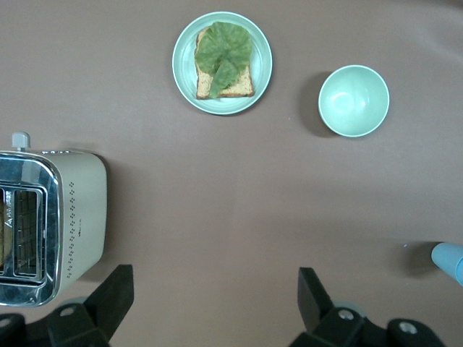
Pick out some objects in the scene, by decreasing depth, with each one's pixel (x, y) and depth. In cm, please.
mint green bowl: [353, 102]; 57.3 cm
mint green plate: [183, 67]; 56.8 cm
bread slice: [243, 87]; 56.1 cm
green lettuce leaf: [223, 51]; 54.9 cm
silver toaster: [53, 203]; 42.5 cm

